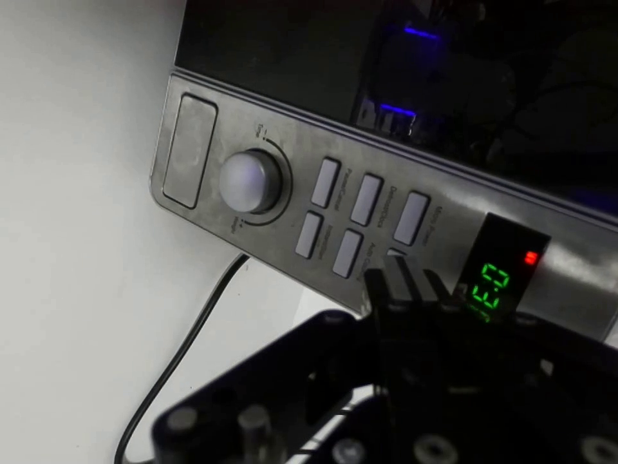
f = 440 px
Pick the nearer of the spot at pixel x=58, y=285 and the spot at pixel x=437, y=218.
Answer: The spot at pixel x=437, y=218.
Estimate the distance from the camera to the spot at pixel x=259, y=294. Give it in centimeters.
Answer: 46.7 cm.
I need the actual distance from the spot at pixel x=58, y=285 to the spot at pixel x=1, y=291, not the on-screen one. Give it in centimeters.
Answer: 3.0 cm.
How far back from the lens is the spot at pixel x=1, y=291, in centimeters?
Answer: 22.7 cm.
please estimate depth for the spot at pixel x=192, y=319
Give it in centimeters.
Answer: 38.0 cm.
Is the spot at pixel x=383, y=62 nearer to the camera than the spot at pixel x=129, y=292, or the other way round?
Answer: The spot at pixel x=383, y=62.
Q: distance between the spot at pixel x=437, y=218 and the spot at pixel x=259, y=294, in centimeters?
Answer: 31.2 cm.
